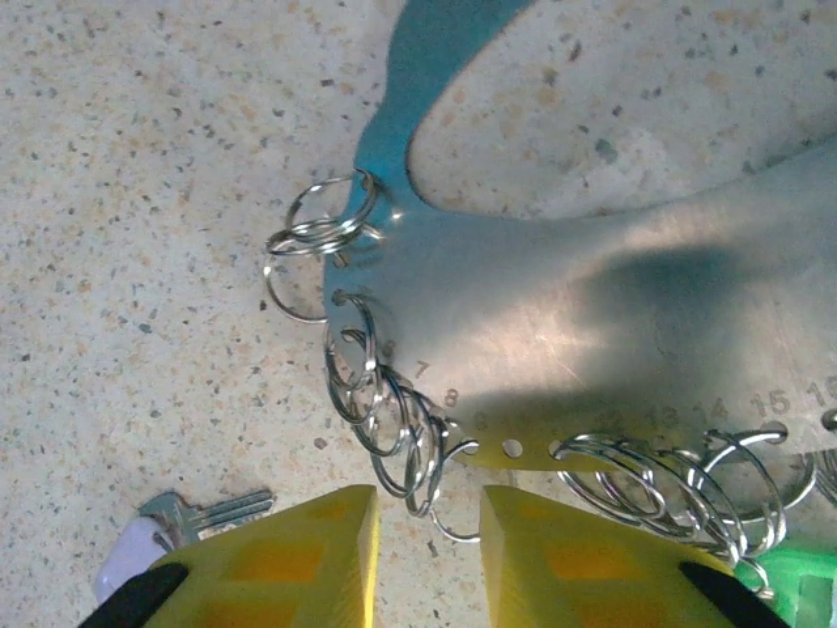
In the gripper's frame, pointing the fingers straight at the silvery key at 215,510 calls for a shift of 6.2 centimetres left and 4.5 centimetres down.
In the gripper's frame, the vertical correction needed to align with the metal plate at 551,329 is 2.1 centimetres up.
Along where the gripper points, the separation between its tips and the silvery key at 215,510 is 4.2 centimetres.
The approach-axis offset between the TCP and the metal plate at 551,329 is 3.1 centimetres.
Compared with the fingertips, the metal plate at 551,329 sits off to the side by 2.7 centimetres right.
